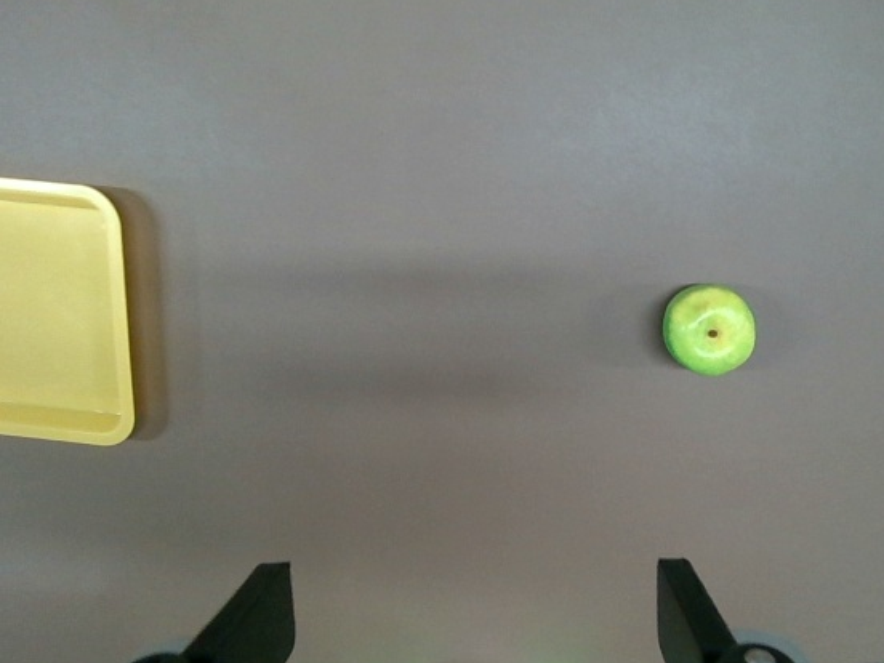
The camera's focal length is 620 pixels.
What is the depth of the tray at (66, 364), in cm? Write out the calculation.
True size: about 26.4 cm
Opposite edges: (67, 184), (67, 441)
Size in pixels = 441 - 184 = 257 px
Distance from the camera = focal length * true size / size in pixels = 620 * 26.4 / 257 = 63.7 cm
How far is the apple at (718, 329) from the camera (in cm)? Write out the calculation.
True size: about 7.7 cm
Opposite edges: (663, 329), (755, 329)
Size in pixels = 755 - 663 = 92 px
Distance from the camera = focal length * true size / size in pixels = 620 * 7.7 / 92 = 51.9 cm
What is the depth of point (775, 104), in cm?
53.3
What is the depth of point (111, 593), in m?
0.72
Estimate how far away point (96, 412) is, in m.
0.66
